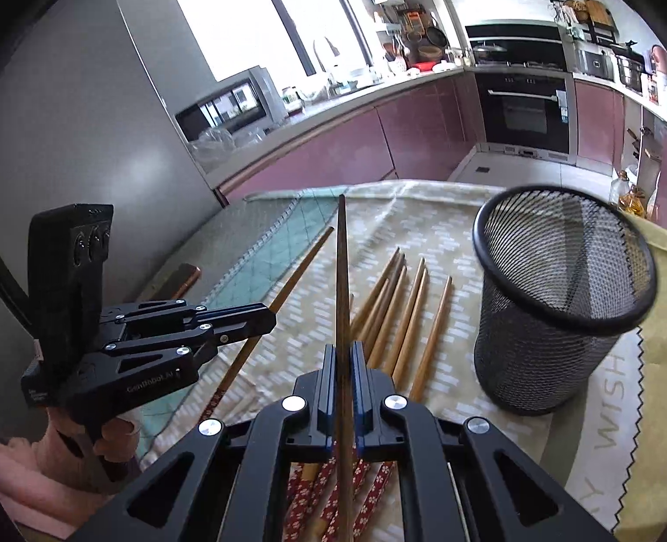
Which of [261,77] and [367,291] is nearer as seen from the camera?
[367,291]

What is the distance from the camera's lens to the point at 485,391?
0.425 feet

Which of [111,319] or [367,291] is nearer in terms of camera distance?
[111,319]

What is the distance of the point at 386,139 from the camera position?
1053 mm

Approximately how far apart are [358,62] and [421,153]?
3.943 ft

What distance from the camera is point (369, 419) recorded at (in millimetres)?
73

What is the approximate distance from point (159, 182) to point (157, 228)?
9.5cm

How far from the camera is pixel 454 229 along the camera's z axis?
0.249 meters

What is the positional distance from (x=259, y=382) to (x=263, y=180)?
62.3cm

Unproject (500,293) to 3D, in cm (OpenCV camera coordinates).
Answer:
(5.7, 0.7, 7.8)

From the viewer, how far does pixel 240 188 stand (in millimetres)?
662

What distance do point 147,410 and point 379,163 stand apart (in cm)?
110.4

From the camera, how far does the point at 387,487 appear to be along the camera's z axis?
0.370 feet

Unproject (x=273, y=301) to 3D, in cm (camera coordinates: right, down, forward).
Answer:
(-6.2, 3.1, 27.0)

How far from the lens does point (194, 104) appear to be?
25.43 inches

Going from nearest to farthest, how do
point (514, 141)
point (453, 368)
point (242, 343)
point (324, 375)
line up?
point (324, 375) < point (453, 368) < point (242, 343) < point (514, 141)

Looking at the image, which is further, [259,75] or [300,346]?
[259,75]

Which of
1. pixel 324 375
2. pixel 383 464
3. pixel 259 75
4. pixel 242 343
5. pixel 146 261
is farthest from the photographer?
pixel 259 75

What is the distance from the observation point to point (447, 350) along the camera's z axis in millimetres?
165

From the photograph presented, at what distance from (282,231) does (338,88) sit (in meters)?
1.454

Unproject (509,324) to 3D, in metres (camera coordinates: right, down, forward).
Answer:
(0.064, 0.019, 0.082)

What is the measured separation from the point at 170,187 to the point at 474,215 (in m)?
0.537

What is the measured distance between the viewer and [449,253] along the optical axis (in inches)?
9.02
